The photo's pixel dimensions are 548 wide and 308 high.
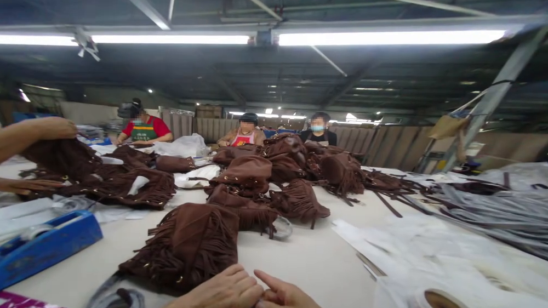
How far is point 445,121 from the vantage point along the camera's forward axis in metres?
1.39

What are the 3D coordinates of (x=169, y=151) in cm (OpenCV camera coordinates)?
(-84.8, -2.5, 129.6)

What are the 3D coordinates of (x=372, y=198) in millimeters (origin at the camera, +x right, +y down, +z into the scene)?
(493, 305, 944)

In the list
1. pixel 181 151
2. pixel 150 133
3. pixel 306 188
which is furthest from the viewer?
pixel 150 133

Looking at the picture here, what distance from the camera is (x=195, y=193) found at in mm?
694

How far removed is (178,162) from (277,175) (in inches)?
24.17

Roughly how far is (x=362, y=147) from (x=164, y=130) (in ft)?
24.54

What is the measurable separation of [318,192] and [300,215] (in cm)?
36.7

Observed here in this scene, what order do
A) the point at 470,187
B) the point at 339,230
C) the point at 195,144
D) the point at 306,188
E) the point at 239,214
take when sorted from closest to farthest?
the point at 239,214
the point at 339,230
the point at 306,188
the point at 470,187
the point at 195,144

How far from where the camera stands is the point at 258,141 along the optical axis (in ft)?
6.42

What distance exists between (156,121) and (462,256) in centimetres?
242.1

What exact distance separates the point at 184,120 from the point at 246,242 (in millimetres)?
3127

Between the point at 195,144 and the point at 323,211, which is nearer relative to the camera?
the point at 323,211

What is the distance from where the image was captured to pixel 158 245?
33.2 centimetres

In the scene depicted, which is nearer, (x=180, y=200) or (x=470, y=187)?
(x=180, y=200)

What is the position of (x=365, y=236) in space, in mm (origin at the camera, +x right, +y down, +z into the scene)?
(283, 346, 556)

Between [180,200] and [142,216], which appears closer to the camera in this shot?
[142,216]

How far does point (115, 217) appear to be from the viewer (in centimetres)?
44.1

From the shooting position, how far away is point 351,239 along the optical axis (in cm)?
53.2

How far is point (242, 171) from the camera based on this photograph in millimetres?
671

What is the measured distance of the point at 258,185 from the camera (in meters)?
0.67

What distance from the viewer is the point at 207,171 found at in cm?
95.2

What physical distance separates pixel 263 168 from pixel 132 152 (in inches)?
34.20
